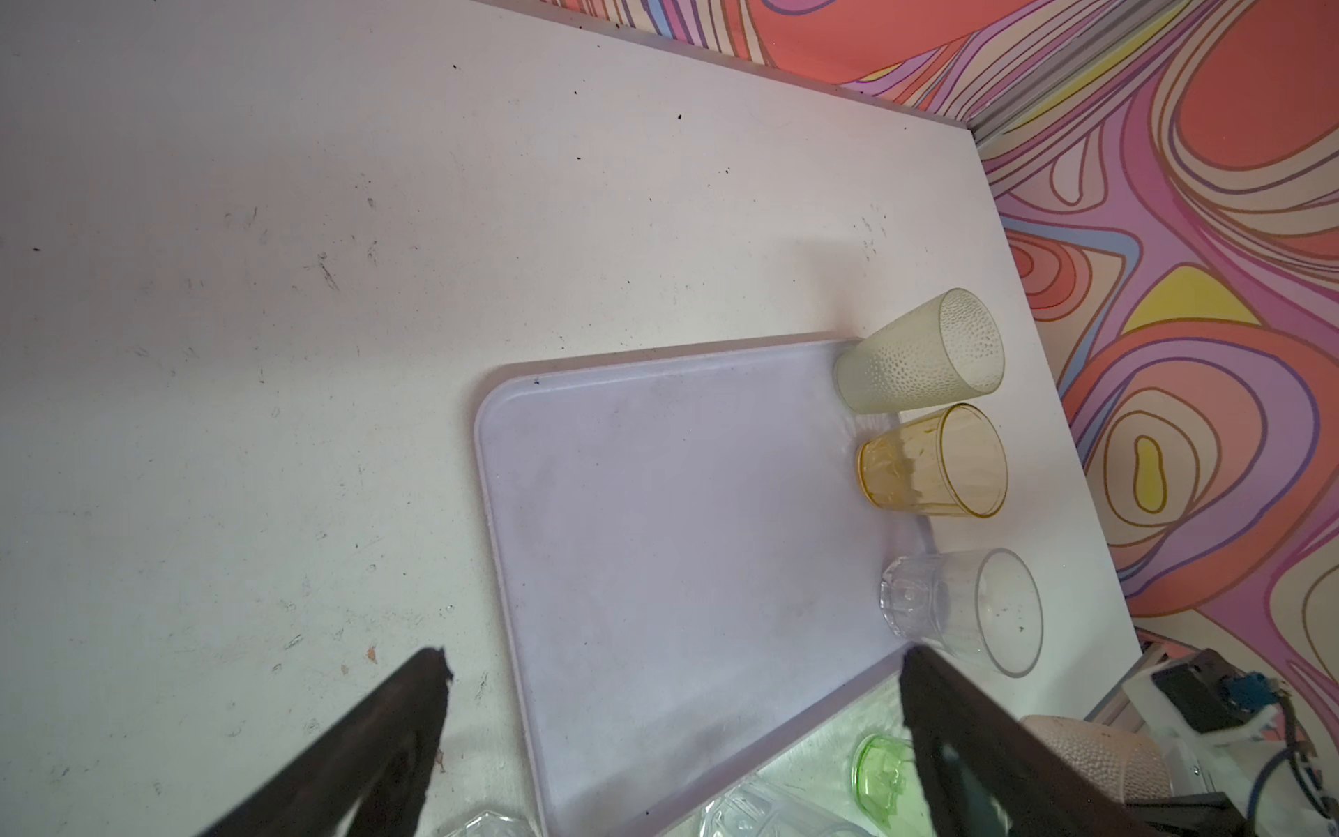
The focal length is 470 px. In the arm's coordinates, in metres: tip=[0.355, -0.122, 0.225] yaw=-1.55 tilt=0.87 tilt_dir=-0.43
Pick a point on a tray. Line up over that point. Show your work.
Tray: pixel (694, 545)
Spot straight below the gripper: (505, 605)
Offset right in the image ≈ 0.128 m
Offset up in the image ≈ 0.032 m
Image right, in the arm's axes = (cos(yaw), sin(yaw)) = (cos(-1.55), sin(-1.55)) = (0.021, -1.000)
Image up, in the arm's axes = (-sin(yaw), cos(yaw)) = (1.000, 0.021)
Move = offset right × image right + offset up × image up = 0.128 × (0.021, -1.000) + 0.032 × (1.000, 0.021) = (0.035, -0.127) m
New position = tip + move = (0.355, -0.122) + (0.035, -0.127) = (0.390, -0.249) m
Length of the move = √(0.035² + (-0.127)²) = 0.132 m
Lined up already (within 0.02 m)? 0.132 ≥ 0.02, so no
